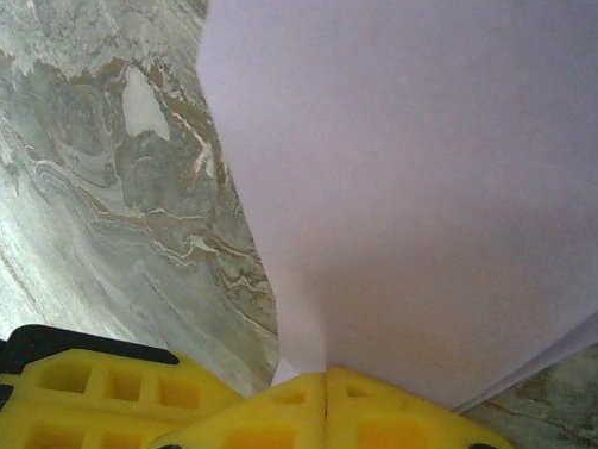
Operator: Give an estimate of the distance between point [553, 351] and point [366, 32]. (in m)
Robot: 0.051 metres or so.
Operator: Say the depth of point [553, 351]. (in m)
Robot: It's about 0.060 metres away.
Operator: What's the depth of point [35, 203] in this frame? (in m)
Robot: The camera is 0.203 metres from point [35, 203].
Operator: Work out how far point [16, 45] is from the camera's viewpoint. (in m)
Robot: 0.166 metres, roughly.
